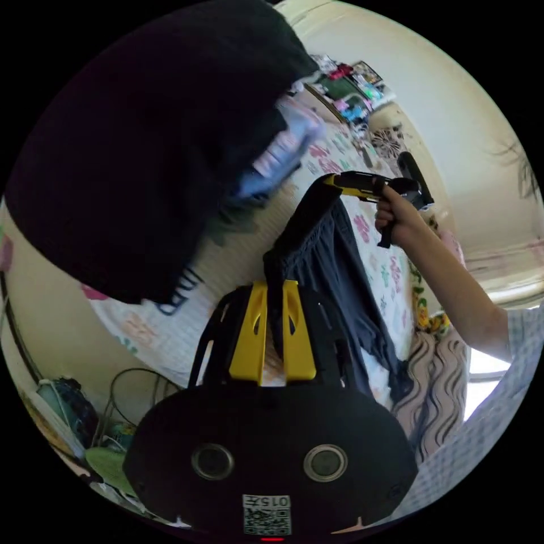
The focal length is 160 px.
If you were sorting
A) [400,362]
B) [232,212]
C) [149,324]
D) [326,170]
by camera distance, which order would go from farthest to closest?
[400,362], [326,170], [232,212], [149,324]

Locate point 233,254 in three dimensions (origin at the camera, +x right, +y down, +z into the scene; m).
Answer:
(-0.081, -0.048, 0.314)

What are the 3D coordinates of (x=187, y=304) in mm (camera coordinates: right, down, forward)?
(-150, 47, 252)

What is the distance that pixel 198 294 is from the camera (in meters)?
0.265

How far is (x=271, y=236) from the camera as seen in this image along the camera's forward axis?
0.367 metres

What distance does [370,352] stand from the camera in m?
0.536

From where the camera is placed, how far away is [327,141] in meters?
0.677

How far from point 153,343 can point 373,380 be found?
0.839 meters

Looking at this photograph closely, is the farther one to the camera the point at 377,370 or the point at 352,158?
the point at 352,158

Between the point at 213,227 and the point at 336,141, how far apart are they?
106.6 centimetres

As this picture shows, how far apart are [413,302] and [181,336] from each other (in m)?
1.666

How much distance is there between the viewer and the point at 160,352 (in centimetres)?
23.7

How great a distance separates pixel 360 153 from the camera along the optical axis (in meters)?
0.958

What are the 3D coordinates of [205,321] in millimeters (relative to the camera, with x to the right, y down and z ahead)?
(-117, 75, 254)

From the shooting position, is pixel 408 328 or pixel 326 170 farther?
pixel 408 328

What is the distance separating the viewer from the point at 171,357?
0.237 meters

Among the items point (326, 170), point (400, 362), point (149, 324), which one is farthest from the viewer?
point (400, 362)

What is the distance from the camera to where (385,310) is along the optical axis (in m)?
0.665

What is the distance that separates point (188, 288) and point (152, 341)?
129mm

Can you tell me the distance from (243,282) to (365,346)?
51.7cm

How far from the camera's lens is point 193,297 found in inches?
10.21

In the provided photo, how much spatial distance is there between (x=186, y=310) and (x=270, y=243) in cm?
22.5

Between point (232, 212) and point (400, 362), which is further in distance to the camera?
point (400, 362)
